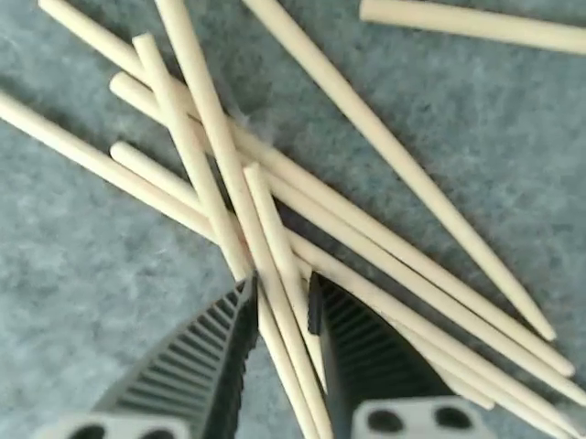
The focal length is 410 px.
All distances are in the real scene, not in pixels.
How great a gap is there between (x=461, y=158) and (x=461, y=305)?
0.162 feet

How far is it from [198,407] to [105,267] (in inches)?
2.68

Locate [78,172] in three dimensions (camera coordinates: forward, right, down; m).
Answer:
(0.118, -0.060, -0.014)

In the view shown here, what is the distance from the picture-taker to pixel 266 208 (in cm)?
11.5

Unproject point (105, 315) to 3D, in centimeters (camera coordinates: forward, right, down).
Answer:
(13.7, -6.1, 3.2)

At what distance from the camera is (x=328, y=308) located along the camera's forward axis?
0.109 metres

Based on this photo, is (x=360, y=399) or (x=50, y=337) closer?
(x=360, y=399)

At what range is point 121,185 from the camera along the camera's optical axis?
0.382ft

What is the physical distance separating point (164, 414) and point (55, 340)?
8.5 cm

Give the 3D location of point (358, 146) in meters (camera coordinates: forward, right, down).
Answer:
(0.116, 0.019, -0.021)

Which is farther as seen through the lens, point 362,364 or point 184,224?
point 184,224

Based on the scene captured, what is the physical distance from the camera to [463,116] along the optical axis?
11.3 cm

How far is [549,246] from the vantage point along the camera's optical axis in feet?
0.425

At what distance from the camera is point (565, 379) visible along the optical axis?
0.146m

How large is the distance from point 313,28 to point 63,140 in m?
0.072

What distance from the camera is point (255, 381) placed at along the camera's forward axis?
0.149 meters

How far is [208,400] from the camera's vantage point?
8.1 cm

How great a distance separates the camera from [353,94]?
10.8 cm

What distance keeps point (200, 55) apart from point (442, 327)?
0.114 m

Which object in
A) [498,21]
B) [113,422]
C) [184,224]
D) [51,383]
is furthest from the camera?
[51,383]

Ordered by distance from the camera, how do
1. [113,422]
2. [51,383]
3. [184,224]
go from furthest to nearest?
[51,383]
[184,224]
[113,422]

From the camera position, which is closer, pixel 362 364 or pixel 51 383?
pixel 362 364

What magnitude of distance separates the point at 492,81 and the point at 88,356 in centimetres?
15.3
